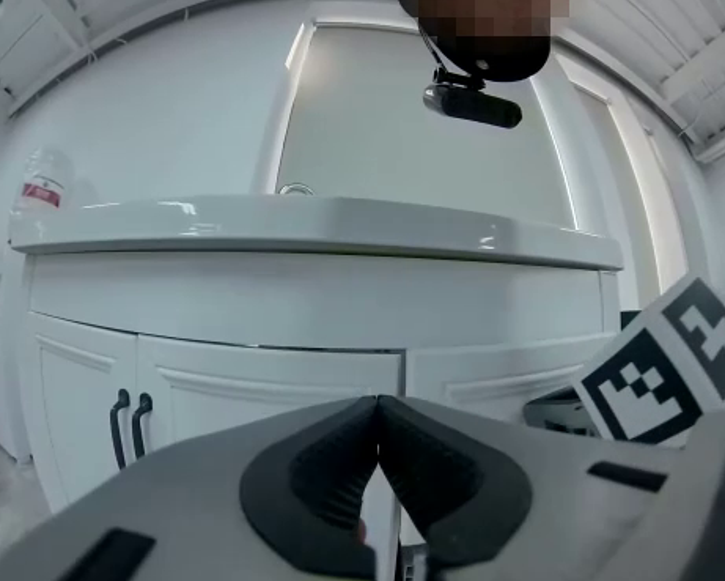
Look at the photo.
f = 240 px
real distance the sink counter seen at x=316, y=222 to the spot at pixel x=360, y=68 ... 1.401 metres
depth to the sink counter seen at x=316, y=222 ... 0.206 metres
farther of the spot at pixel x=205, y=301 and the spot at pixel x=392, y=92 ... the spot at pixel x=392, y=92
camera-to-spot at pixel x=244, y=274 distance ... 0.218 metres
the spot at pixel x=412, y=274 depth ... 0.227 metres
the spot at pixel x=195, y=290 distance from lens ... 0.214 metres
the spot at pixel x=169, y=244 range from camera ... 0.204 metres
